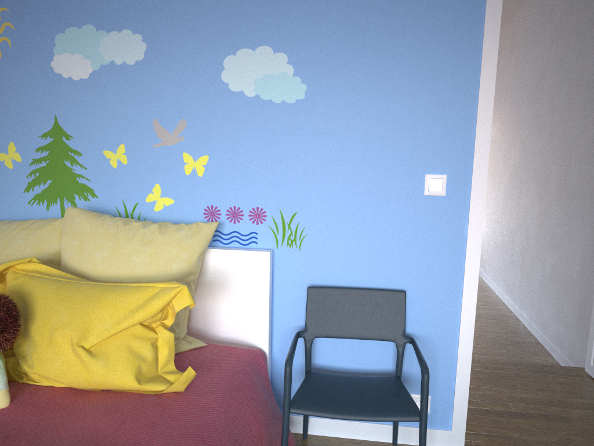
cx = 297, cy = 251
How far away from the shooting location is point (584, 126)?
3.62 metres

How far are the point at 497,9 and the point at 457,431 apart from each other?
1.63 meters

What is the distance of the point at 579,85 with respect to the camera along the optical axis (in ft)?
12.3

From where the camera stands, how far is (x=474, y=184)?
195 cm

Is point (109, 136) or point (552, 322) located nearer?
point (109, 136)

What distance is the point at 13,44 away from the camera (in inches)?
84.7

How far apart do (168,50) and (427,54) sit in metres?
1.01

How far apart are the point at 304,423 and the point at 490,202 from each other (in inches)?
201

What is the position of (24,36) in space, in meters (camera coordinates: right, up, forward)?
(-1.14, 0.89, 2.14)

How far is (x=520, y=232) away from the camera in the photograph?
508 centimetres

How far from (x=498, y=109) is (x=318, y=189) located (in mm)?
5075

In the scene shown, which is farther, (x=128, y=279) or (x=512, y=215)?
(x=512, y=215)

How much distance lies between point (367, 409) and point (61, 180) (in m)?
1.58

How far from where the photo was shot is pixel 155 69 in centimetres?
207

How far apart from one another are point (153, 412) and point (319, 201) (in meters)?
1.03

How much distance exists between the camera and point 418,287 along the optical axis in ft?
6.76

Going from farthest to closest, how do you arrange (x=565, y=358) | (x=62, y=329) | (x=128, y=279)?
(x=565, y=358)
(x=128, y=279)
(x=62, y=329)

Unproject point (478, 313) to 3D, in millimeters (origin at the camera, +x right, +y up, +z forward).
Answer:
(1808, -616, 5107)

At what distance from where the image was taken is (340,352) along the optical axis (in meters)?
2.16

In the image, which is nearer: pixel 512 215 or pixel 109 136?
pixel 109 136

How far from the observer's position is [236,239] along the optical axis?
2.14 metres

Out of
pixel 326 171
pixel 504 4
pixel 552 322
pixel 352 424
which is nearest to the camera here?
pixel 326 171

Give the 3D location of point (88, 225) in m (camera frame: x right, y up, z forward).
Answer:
(-0.78, 0.10, 1.92)
